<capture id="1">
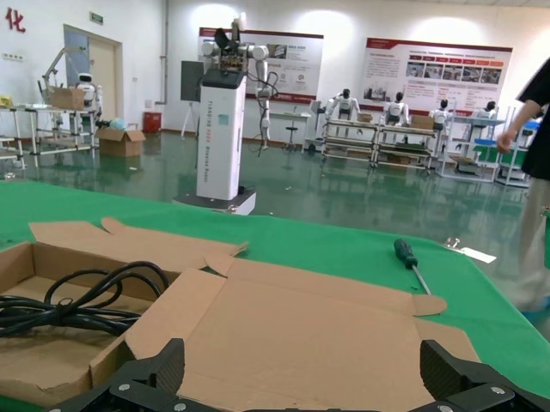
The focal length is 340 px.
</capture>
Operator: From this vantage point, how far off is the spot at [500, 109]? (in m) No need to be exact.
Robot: 6.0 meters
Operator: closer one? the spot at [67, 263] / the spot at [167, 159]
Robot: The spot at [67, 263]
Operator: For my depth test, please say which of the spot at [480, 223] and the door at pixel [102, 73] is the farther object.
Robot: The door at pixel [102, 73]
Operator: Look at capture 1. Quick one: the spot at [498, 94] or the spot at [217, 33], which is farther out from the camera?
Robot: The spot at [498, 94]
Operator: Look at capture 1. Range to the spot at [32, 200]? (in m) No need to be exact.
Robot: 0.8 meters
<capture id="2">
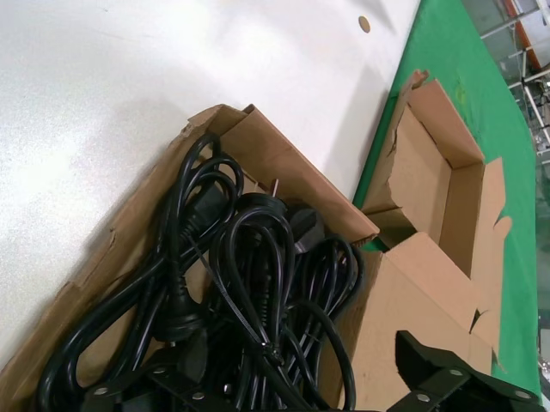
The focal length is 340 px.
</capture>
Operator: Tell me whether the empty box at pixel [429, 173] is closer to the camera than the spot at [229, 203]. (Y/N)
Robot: N
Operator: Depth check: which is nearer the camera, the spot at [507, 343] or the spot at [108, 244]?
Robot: The spot at [108, 244]
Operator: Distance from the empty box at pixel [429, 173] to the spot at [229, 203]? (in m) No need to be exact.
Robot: 0.4 meters
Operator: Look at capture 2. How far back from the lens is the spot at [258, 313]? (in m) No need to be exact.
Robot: 0.2 meters
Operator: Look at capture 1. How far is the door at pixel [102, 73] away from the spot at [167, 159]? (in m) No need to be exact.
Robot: 2.2 meters
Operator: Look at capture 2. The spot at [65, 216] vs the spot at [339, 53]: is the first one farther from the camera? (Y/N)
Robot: N
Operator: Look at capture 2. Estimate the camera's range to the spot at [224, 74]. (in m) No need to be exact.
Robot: 0.3 meters
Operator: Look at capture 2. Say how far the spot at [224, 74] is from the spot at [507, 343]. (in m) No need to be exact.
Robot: 0.6 meters
